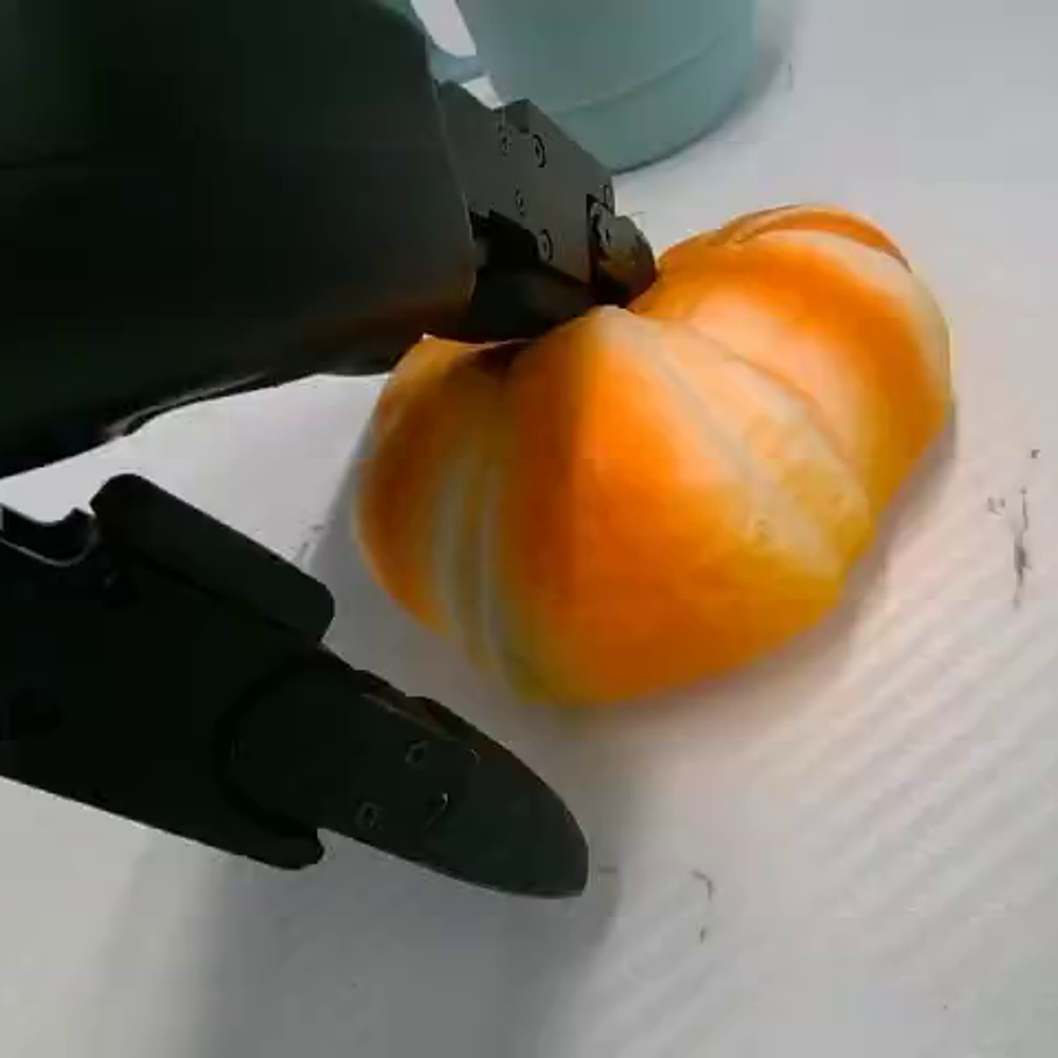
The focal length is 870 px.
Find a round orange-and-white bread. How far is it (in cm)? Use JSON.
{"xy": [620, 501], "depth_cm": 11.6}
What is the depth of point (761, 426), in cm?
12.1
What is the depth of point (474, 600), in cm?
13.2
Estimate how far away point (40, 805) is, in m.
0.189
